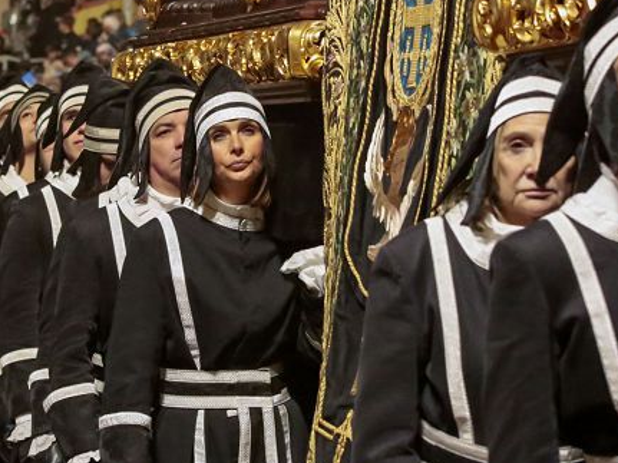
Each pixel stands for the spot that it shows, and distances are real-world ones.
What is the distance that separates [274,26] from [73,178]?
3.74 ft

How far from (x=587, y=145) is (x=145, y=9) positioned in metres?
4.45

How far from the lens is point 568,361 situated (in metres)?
3.58

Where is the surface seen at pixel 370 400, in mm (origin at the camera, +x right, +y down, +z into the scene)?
(132, 363, 4034)

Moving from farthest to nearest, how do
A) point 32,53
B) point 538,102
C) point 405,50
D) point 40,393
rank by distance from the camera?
point 32,53 → point 40,393 → point 405,50 → point 538,102

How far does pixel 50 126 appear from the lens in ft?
24.2

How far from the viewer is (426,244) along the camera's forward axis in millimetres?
4087

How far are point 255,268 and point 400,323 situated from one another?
1750 mm

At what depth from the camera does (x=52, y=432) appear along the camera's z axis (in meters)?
5.95

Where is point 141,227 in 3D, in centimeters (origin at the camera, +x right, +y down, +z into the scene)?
(-52, -1, 572)

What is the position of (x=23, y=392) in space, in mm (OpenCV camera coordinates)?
(-1004, 565, 6545)

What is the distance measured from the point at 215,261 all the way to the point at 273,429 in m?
0.55

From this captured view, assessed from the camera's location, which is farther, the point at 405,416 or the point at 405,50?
the point at 405,50

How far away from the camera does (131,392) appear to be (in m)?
5.54

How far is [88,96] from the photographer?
6714 mm

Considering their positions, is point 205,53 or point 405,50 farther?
point 205,53

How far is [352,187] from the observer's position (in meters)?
5.33

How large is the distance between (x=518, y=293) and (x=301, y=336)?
231 cm

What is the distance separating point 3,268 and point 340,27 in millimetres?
1864

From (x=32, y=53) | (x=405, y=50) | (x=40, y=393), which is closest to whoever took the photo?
(x=405, y=50)

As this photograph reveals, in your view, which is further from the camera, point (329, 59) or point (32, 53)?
point (32, 53)

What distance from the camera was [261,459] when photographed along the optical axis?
5704 millimetres

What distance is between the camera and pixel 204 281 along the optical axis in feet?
18.5
